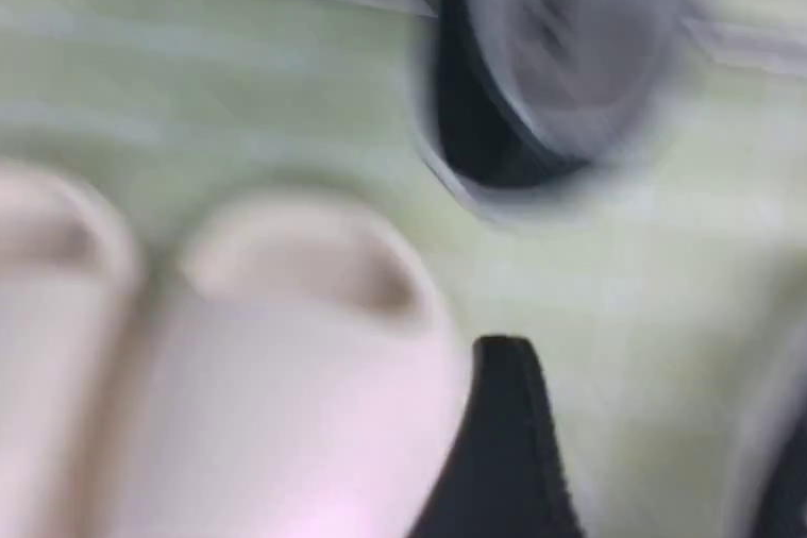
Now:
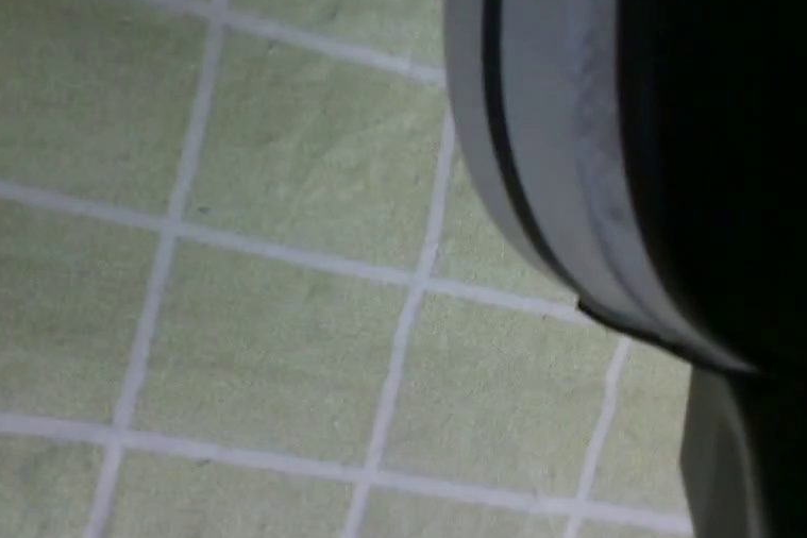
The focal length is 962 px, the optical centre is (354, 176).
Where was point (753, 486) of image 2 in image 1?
on the gripper
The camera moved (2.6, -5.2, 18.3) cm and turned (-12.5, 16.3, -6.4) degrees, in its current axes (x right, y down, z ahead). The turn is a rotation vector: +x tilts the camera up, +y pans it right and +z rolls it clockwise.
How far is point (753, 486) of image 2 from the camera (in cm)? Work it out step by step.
Match in image 1: it moves with the camera, so can't triangulate
Estimated depth ≈ 8.3 cm
